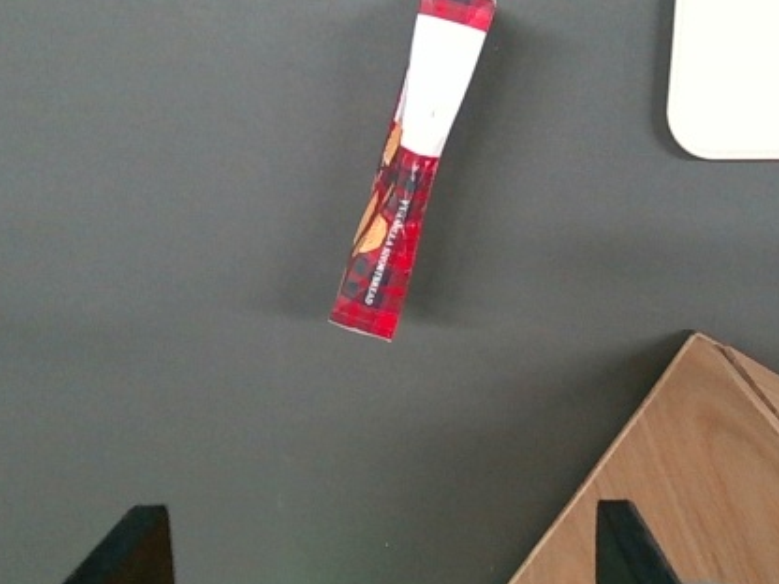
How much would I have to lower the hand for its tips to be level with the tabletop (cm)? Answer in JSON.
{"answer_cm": 37.8}
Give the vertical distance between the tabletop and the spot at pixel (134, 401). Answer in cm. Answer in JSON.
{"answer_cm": 0.0}
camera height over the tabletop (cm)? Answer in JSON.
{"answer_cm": 51.7}
